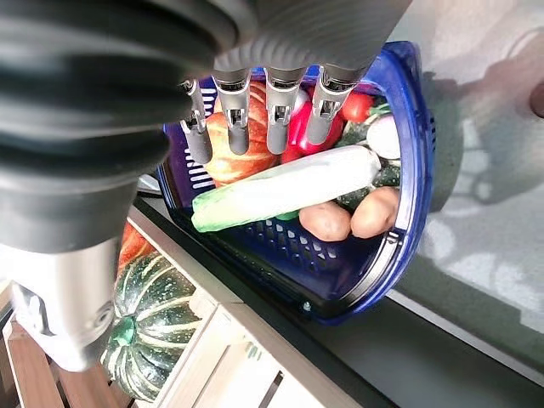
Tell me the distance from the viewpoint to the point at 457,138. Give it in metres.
Looks like 0.532 metres.

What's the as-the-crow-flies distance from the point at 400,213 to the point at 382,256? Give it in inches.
Around 1.9 inches, point to point.

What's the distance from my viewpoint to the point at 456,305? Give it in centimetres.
60.1 centimetres or so.

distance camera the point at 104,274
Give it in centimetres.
I'd say 6.4 centimetres.

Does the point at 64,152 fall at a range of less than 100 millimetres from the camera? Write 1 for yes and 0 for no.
1

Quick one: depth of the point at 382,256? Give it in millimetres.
It's about 289 millimetres away.

